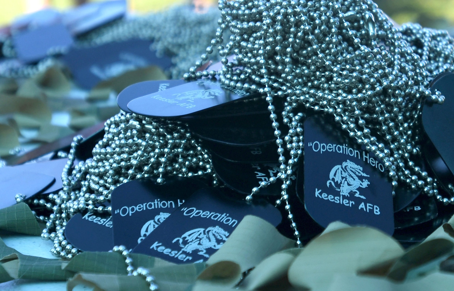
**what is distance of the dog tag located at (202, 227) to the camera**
19.8 centimeters

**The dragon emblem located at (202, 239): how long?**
1.6 centimeters

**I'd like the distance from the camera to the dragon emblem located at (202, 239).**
19.5 centimeters

